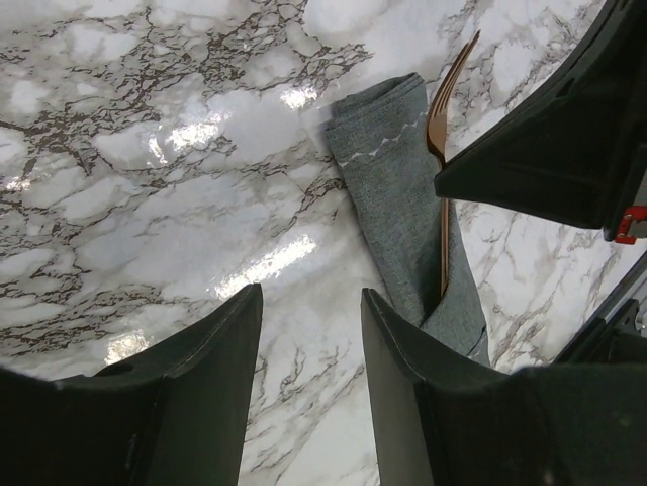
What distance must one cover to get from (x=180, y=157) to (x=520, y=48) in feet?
1.107

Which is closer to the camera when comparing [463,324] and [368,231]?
[368,231]

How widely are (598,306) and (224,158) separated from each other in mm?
537

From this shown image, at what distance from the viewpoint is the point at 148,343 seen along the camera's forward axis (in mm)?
207

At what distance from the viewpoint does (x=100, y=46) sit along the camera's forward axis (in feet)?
0.601

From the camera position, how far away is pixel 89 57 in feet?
0.594

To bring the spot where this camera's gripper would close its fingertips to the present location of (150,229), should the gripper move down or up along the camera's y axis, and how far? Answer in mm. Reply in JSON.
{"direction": "up", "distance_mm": 28}

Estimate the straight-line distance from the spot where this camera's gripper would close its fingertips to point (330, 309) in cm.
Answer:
12.6

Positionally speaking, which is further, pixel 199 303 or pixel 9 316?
pixel 199 303

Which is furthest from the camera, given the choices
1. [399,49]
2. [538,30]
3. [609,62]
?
[538,30]

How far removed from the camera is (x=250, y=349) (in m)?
0.125

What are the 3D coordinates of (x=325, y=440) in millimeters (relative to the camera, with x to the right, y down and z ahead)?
(-1, 137, 280)

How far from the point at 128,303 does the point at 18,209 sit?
0.064 meters

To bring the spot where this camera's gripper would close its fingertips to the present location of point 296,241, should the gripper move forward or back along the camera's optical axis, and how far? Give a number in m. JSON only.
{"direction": "forward", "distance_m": 0.103}

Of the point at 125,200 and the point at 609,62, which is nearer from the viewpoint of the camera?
the point at 609,62

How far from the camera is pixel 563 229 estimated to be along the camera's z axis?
1.478 ft

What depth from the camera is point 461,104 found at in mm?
330

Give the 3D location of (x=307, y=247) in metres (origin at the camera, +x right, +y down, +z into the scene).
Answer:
(-0.012, 0.000, 0.258)

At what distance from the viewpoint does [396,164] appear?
258 mm

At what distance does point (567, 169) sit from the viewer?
0.178 meters

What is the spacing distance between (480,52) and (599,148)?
0.705 ft

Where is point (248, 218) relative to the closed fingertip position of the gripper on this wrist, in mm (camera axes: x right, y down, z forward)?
(-39, -36, 83)

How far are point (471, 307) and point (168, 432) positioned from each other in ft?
0.984

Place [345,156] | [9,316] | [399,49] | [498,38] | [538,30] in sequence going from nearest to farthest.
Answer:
[9,316], [345,156], [399,49], [498,38], [538,30]

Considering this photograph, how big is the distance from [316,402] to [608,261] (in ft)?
1.547

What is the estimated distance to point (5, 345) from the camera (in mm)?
173

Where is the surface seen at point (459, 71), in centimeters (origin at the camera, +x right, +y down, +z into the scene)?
(10.9, -14.5, 32.3)
